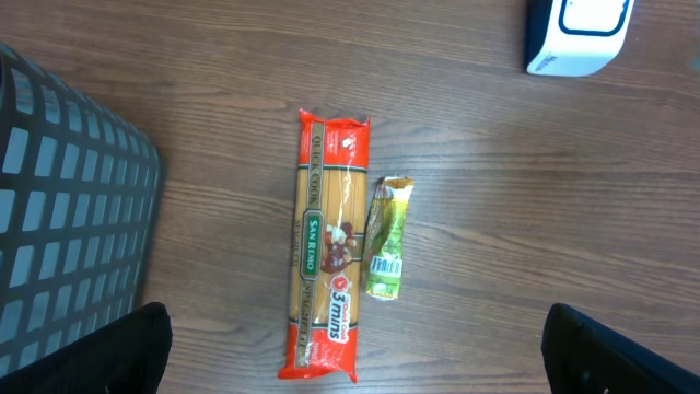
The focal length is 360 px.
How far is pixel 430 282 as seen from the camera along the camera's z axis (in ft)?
1.447

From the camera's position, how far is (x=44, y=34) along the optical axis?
44.6cm

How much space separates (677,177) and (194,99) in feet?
2.058

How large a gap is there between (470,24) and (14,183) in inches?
19.07

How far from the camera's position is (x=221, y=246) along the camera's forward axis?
43.8 centimetres

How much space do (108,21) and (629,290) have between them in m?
0.746

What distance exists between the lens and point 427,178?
44.7cm

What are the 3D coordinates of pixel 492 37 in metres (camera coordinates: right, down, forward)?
(0.181, -0.208, 0.457)

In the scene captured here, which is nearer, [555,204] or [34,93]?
[34,93]

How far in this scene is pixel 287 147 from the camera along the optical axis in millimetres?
445

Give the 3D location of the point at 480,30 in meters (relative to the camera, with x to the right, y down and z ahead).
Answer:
(0.166, -0.218, 0.457)

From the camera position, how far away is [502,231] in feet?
1.463

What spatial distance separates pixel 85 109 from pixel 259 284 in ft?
0.836

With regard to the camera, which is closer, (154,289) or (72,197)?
(72,197)

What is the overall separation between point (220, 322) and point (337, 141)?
26.2cm

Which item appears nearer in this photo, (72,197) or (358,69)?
(72,197)

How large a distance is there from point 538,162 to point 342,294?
297mm

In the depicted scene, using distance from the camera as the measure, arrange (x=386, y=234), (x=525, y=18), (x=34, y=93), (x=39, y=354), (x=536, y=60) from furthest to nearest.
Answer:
(x=525, y=18) > (x=536, y=60) > (x=386, y=234) > (x=39, y=354) > (x=34, y=93)

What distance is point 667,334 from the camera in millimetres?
444

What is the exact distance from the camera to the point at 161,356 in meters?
0.096

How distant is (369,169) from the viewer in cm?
44.6

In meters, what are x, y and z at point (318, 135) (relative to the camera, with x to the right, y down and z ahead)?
(-0.039, -0.074, 0.415)

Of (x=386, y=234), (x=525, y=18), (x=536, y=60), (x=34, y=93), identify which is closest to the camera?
(x=34, y=93)
